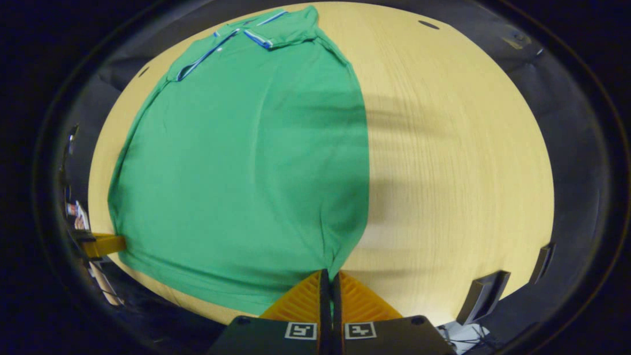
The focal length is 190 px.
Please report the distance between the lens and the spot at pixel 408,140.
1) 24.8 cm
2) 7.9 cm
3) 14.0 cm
3) 14.0 cm
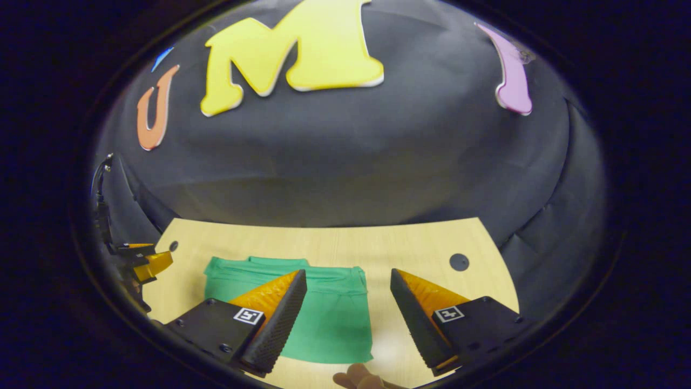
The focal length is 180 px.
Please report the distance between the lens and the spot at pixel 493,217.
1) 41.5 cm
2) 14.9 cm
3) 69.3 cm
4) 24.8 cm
1) 41.5 cm
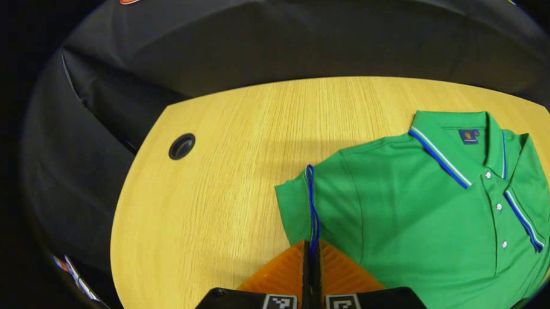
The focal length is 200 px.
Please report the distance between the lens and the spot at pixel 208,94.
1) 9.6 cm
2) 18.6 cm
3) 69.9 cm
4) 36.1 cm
4) 36.1 cm
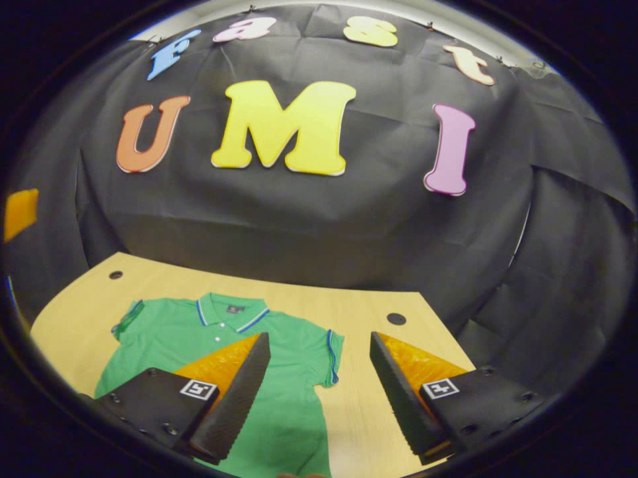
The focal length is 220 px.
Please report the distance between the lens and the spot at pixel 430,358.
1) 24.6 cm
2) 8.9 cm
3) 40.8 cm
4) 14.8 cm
2) 8.9 cm
